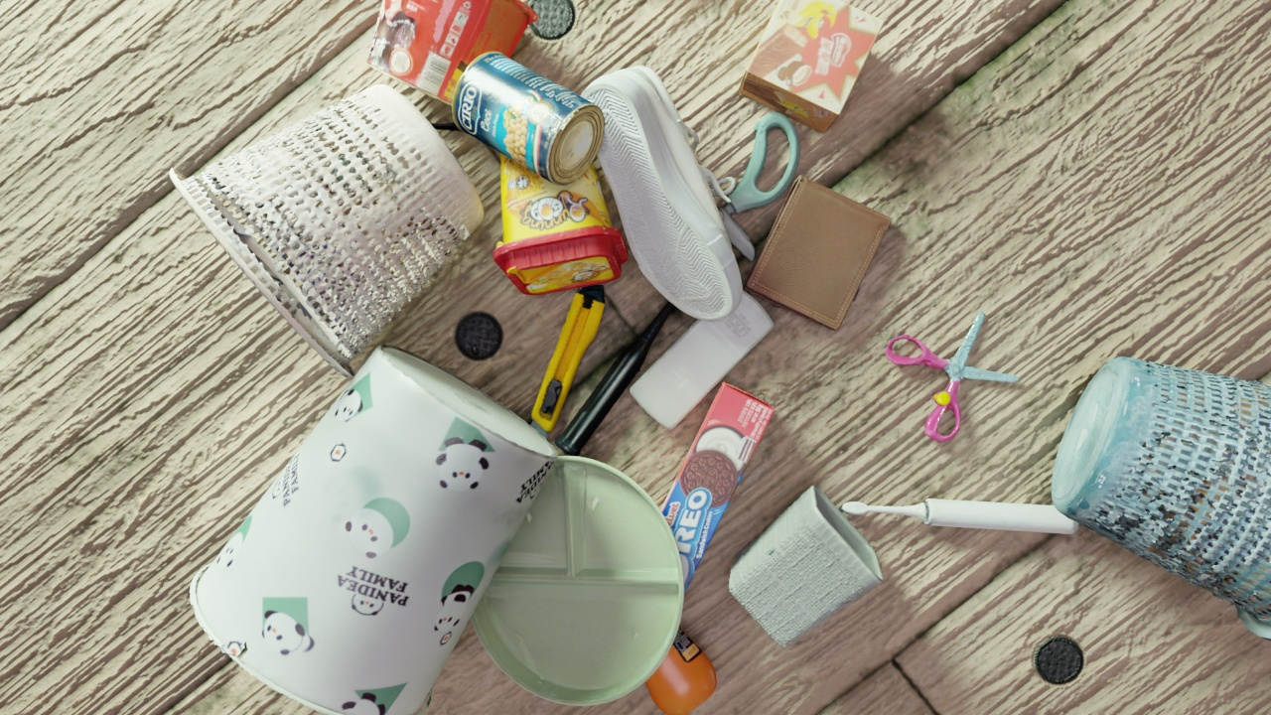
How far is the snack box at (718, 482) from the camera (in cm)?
86.6
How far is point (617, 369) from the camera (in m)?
0.867
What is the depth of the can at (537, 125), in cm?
77.3
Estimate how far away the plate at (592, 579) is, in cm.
85.3
